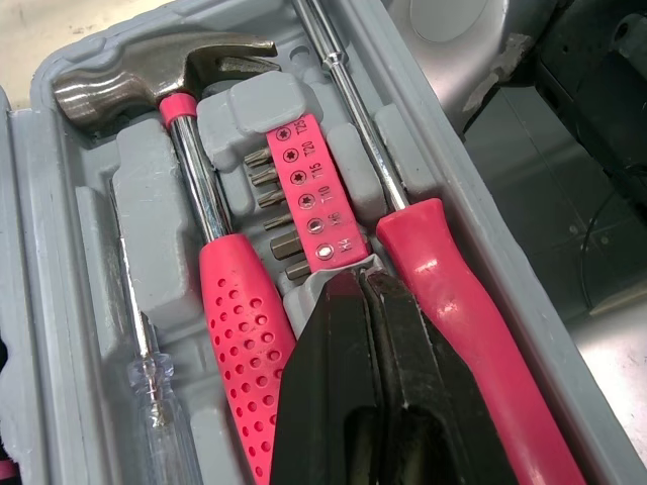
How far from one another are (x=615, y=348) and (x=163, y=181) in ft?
0.622

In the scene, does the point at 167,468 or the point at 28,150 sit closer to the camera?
the point at 167,468

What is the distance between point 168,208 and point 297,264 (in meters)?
0.042

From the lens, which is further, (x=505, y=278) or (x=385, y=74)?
(x=385, y=74)

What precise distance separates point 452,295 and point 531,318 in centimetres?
2.0

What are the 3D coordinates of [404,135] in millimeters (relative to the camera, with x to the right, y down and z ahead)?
(22, -31, 113)

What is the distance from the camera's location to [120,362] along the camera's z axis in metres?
0.108

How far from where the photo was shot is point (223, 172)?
0.123m

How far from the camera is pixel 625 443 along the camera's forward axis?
0.276 ft

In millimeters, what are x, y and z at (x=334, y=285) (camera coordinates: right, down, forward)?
(2, 9, 88)

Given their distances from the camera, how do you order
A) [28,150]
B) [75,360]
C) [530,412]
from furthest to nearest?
[28,150], [75,360], [530,412]

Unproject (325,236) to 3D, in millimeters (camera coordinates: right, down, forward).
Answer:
(0, -2, 108)

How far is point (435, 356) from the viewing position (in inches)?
2.54

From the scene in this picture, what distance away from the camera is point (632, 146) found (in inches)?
8.15

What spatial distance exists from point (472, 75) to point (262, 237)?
20.6 cm

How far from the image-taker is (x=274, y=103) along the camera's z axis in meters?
0.121

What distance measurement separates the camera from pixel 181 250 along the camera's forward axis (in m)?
0.114

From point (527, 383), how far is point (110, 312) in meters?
0.106

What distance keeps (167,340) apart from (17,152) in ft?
0.252

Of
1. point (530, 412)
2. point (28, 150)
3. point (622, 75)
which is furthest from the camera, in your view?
point (622, 75)

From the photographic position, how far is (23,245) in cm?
11.4

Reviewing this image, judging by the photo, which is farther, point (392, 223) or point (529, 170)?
point (529, 170)

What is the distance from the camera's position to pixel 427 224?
10.0 cm
